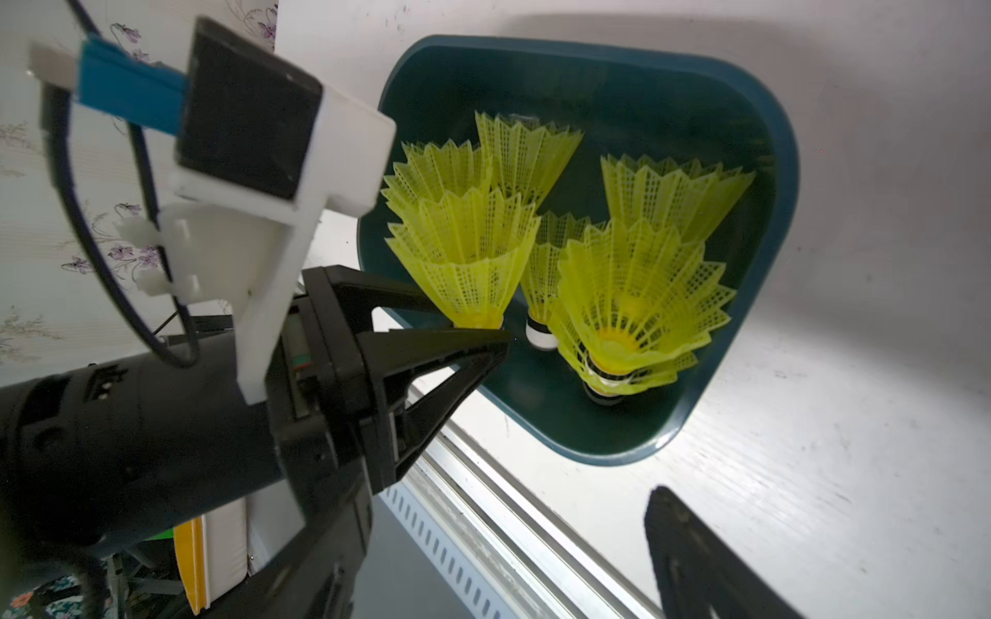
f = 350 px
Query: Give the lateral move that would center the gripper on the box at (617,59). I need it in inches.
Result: right: 1.9 in
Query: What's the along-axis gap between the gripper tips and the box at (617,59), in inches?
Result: 4.2 in
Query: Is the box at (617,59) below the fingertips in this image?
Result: no
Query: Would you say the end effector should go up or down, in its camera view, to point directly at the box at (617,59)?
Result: up
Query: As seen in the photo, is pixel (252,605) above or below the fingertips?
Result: below
